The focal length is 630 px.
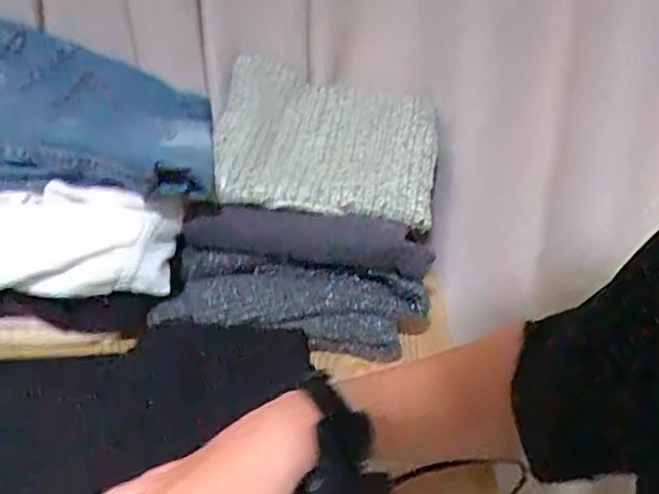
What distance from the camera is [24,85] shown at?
56.2cm

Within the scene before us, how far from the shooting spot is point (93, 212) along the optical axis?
57.6 cm

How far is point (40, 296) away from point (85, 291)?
0.121ft

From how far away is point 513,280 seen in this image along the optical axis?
27.95 inches

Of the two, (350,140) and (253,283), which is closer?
(253,283)

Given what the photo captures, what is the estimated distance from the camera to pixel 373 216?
0.606 m

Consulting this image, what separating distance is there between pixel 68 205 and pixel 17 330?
0.413 feet

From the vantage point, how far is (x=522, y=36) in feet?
2.130

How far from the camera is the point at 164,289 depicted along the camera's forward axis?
0.594 metres

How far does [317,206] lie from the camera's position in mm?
601

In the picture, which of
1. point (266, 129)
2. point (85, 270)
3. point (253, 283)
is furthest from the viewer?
point (266, 129)

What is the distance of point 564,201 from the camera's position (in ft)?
2.305

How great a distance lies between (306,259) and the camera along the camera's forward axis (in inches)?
23.09

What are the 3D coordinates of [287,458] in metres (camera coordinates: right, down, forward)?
(-0.025, 0.125, 0.371)

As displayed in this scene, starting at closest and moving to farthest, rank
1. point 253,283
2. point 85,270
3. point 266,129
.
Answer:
point 85,270 → point 253,283 → point 266,129

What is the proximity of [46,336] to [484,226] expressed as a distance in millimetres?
463

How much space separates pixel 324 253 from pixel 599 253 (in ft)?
1.082

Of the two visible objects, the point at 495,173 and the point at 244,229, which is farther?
the point at 495,173

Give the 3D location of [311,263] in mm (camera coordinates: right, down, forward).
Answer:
(-17, 16, 587)

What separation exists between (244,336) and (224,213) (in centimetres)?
11.8

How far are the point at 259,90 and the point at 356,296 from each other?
0.261 m

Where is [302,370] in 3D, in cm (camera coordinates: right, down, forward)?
(-2.6, 11.5, 58.9)
